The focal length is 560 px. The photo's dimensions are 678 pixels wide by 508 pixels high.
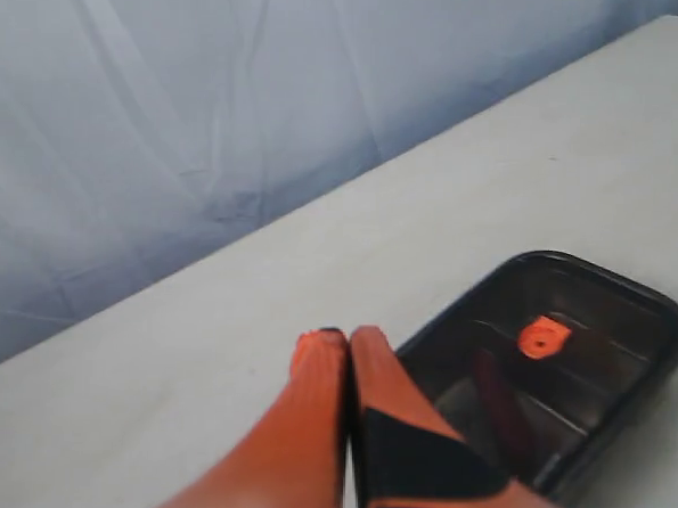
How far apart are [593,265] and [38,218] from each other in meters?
0.63

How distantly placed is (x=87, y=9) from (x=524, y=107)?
0.61 meters

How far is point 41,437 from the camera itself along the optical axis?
57.9cm

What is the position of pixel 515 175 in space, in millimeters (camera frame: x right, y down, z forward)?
(227, -100, 717)

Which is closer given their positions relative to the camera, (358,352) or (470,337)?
(358,352)

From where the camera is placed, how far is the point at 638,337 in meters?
0.45

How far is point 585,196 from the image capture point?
2.133ft

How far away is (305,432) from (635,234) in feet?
1.95

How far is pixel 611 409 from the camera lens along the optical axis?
38.1 cm

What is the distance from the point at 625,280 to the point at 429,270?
0.21m

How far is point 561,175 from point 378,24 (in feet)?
1.07

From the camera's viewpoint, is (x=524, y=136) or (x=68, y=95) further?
(x=524, y=136)

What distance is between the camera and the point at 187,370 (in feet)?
1.96

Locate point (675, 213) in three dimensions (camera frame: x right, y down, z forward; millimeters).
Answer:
(353, -43, 592)

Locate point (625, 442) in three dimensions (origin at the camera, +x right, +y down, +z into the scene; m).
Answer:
(0.209, 0.137, 0.422)

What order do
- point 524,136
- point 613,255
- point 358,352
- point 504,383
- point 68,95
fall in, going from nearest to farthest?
point 358,352
point 504,383
point 613,255
point 68,95
point 524,136

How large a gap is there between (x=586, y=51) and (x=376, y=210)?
0.56 meters

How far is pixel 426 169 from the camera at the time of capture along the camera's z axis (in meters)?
0.78

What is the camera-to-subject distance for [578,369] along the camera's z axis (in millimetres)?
459

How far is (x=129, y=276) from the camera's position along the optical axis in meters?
0.79

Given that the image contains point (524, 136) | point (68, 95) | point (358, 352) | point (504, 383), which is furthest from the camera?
point (524, 136)

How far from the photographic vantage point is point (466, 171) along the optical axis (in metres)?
0.75
